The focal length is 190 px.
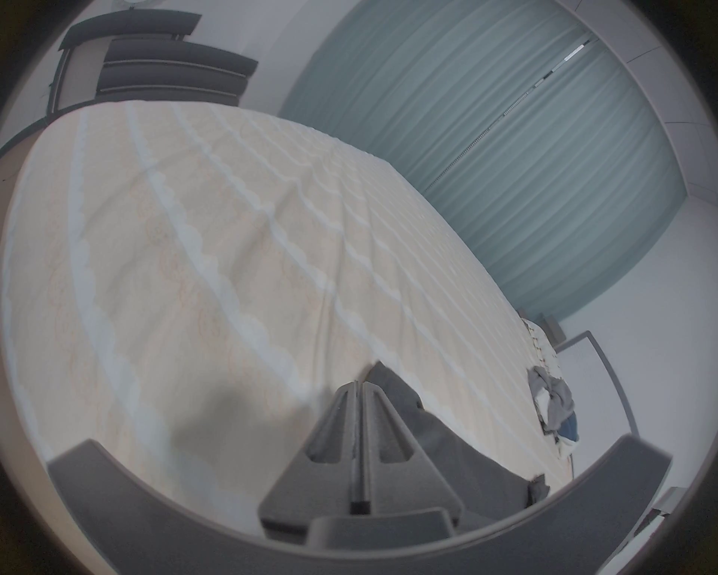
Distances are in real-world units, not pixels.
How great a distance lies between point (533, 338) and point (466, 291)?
46.96 inches

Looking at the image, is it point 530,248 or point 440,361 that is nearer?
point 440,361

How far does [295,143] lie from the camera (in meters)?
0.34

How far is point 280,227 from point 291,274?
0.182ft

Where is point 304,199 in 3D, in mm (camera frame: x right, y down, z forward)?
(-68, -112, 230)

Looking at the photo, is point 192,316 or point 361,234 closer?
point 192,316

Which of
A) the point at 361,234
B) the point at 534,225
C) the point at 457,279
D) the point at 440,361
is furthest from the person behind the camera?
the point at 534,225

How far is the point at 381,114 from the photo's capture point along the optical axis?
1.28 meters

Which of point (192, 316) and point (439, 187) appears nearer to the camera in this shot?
point (192, 316)

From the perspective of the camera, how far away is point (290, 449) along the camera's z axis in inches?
3.30

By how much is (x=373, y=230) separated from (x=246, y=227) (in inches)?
7.74

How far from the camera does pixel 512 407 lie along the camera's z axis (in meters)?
0.29

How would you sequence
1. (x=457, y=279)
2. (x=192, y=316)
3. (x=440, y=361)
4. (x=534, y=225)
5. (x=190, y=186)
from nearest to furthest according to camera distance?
1. (x=192, y=316)
2. (x=190, y=186)
3. (x=440, y=361)
4. (x=457, y=279)
5. (x=534, y=225)

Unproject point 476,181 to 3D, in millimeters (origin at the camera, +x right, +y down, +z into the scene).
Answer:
(885, -800, 1211)

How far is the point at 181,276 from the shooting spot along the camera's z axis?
94mm

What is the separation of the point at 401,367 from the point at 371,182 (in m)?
0.48

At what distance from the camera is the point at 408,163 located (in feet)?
4.48

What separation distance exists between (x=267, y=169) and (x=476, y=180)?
1.55 metres

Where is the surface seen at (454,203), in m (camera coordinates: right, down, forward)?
(0.745, -0.654, 1.350)

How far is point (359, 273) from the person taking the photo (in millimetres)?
212

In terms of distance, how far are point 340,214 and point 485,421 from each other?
35.7 cm

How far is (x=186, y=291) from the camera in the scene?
0.09 meters

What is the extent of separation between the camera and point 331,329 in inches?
5.86
